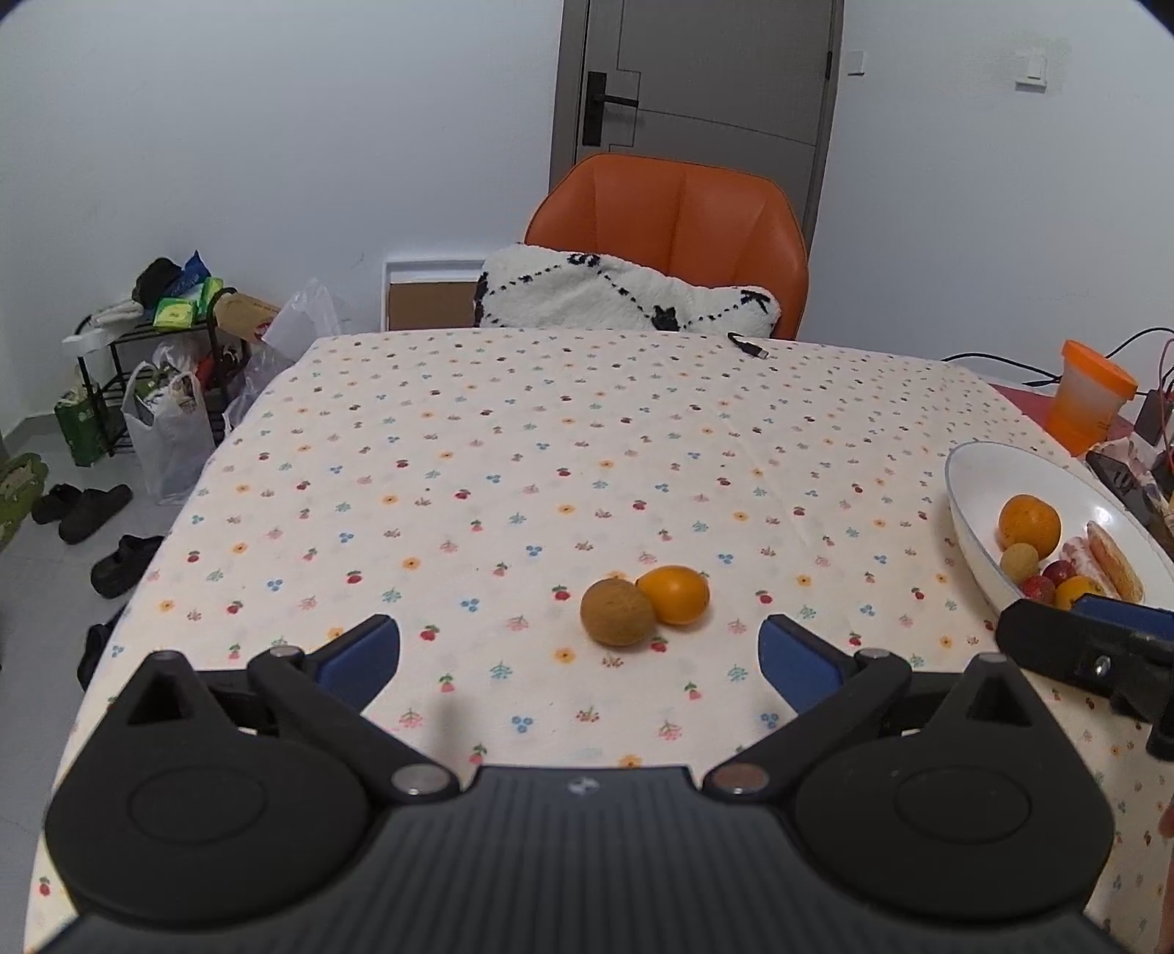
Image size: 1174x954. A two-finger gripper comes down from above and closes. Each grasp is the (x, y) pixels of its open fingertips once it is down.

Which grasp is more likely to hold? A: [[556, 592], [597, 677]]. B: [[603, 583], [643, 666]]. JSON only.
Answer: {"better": "B", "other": "slips"}

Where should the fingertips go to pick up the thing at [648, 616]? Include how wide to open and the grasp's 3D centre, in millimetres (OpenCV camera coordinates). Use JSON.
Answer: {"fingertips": [[594, 696], [611, 566]], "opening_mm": 66, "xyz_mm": [8, 52, 207]}

